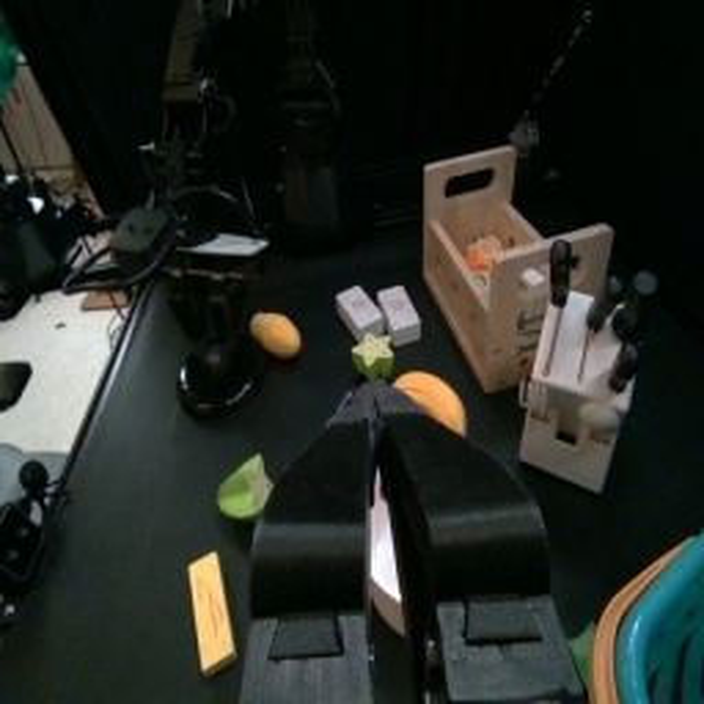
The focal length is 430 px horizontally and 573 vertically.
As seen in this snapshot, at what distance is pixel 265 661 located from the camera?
2.64 inches

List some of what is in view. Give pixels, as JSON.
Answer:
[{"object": "lid", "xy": [204, 394]}, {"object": "knife block", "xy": [581, 372]}]

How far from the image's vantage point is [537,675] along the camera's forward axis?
65 mm

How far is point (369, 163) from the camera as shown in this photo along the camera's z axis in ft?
2.812

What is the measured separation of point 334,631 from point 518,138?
0.939m

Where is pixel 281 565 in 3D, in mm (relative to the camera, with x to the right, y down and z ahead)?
(-12, 27, 71)

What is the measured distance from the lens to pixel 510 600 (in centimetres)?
7.2

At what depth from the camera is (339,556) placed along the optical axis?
0.235 feet

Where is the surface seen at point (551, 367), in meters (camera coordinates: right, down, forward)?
(0.172, 0.011, 0.375)

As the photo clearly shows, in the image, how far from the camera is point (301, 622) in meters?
0.071

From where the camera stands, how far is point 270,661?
67mm

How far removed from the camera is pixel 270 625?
0.071 meters
